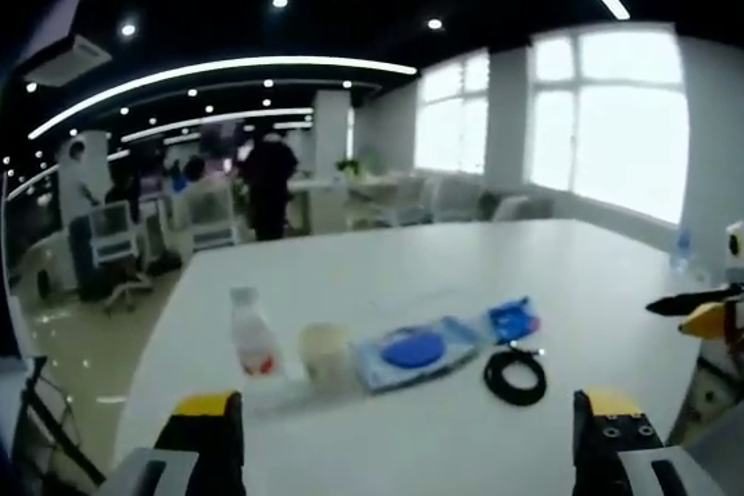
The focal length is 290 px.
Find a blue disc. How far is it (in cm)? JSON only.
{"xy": [413, 347], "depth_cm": 45.2}
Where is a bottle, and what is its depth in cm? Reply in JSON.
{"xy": [255, 342], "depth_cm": 28.0}
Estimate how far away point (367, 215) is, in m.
3.12
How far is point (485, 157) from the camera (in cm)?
317.2
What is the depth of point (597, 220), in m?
2.11
